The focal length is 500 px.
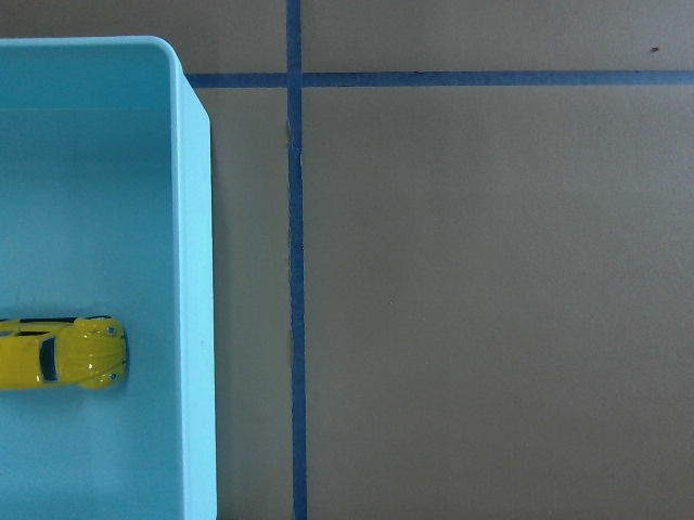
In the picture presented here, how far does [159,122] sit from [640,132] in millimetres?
348

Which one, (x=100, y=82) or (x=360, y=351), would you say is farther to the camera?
(x=360, y=351)

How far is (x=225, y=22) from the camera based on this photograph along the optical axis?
0.358 metres

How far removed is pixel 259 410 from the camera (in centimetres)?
36.9

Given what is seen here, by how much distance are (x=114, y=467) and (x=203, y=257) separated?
0.175 meters

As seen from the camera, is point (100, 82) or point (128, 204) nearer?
point (100, 82)

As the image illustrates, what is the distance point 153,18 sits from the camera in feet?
1.169

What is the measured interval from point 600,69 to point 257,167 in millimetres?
259

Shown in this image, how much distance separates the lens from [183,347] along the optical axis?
0.273 m

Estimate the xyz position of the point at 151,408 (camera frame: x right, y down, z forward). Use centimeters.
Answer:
(-14.3, 10.9, 36.4)

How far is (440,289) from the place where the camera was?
0.368 metres

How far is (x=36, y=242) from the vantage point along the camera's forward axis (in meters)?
0.358

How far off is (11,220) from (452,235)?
0.317m

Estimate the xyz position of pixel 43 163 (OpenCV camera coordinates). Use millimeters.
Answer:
(-216, -68, 355)

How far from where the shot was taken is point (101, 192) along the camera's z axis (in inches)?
14.07

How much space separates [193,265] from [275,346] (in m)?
0.101

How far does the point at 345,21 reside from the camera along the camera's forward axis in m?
0.360

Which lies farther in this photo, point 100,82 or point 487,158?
point 487,158

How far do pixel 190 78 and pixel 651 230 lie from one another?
1.160 feet

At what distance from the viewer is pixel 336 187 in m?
0.364

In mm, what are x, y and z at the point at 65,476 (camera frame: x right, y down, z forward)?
(-206, 159, 364)
